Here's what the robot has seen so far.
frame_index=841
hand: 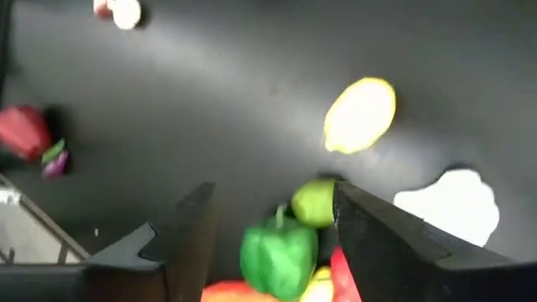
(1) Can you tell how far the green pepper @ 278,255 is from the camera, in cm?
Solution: approx. 29.6 centimetres
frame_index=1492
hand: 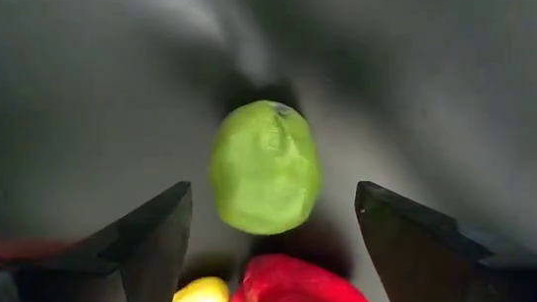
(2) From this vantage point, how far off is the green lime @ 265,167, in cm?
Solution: approx. 10.9 centimetres
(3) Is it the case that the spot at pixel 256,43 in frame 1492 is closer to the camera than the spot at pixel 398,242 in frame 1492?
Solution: nope
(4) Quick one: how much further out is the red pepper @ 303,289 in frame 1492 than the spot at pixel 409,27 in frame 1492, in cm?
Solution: approx. 2.3 centimetres
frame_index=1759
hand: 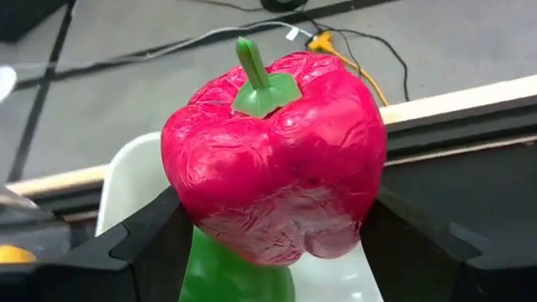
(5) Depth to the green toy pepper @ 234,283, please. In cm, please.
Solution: approx. 14.1 centimetres
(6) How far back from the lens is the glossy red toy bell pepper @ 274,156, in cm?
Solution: approx. 7.8 centimetres
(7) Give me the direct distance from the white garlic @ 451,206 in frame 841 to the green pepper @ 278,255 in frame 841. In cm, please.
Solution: approx. 14.8 centimetres
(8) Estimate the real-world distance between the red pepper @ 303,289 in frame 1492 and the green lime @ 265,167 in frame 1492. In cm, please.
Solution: approx. 7.3 centimetres
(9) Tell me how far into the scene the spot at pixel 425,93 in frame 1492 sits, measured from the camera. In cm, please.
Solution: approx. 13.8 centimetres
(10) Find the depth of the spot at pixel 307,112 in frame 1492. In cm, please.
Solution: approx. 14.3 centimetres
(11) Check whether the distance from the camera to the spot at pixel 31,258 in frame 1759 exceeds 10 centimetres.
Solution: yep
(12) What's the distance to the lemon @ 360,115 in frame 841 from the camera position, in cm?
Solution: approx. 27.1 centimetres
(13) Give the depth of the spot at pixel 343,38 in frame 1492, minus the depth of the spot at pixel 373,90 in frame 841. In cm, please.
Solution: -14.2 centimetres
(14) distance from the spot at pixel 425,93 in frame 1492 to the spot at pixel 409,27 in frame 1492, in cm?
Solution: approx. 2.9 centimetres
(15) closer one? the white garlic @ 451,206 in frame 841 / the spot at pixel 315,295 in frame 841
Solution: the white garlic @ 451,206 in frame 841
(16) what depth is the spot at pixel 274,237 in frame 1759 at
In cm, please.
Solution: approx. 10.0 centimetres
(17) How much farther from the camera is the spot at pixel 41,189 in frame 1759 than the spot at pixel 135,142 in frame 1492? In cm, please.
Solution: 10.6 centimetres
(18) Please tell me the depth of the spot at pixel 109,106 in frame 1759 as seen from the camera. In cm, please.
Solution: approx. 147.4 centimetres
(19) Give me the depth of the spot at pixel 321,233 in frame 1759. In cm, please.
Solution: approx. 10.1 centimetres
